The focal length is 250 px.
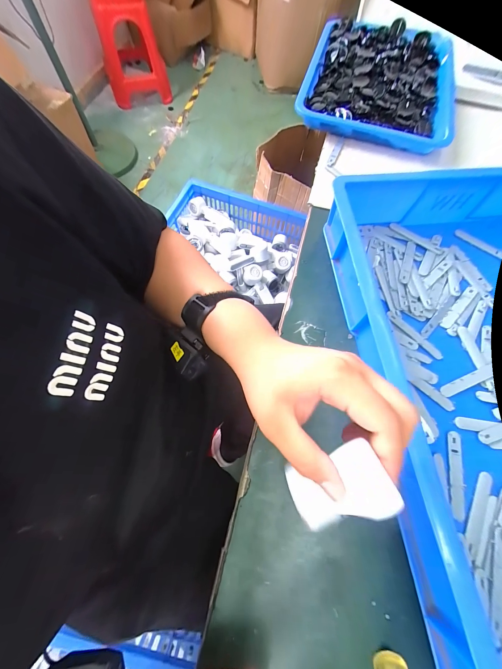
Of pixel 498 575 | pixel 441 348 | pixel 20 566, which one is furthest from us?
pixel 441 348

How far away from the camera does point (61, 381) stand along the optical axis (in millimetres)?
179

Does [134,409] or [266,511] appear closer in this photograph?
[134,409]

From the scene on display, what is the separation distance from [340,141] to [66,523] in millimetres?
723

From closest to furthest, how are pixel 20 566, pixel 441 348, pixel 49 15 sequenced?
pixel 20 566 < pixel 441 348 < pixel 49 15

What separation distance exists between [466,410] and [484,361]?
79mm

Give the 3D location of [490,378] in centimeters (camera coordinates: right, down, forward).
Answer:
(32.5, 6.0, 33.5)

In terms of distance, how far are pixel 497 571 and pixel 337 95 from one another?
83.7 cm

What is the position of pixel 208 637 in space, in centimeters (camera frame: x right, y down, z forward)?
(-4.1, 29.4, 24.0)

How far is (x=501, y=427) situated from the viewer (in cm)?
31.9

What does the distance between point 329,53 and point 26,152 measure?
80.8cm

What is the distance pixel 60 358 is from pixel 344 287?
0.358m

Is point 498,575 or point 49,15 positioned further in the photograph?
point 49,15

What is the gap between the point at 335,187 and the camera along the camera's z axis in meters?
0.365

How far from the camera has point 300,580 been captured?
26.2 centimetres

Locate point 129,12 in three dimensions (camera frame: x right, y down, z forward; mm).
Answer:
(-579, -1533, 1180)

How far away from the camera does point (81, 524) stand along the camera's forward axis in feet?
0.701

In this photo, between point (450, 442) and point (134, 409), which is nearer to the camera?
point (134, 409)

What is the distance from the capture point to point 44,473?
181mm

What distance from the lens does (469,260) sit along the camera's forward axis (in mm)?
414

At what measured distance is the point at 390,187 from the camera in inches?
14.54

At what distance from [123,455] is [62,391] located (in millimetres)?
99

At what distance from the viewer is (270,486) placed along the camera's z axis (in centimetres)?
29.1
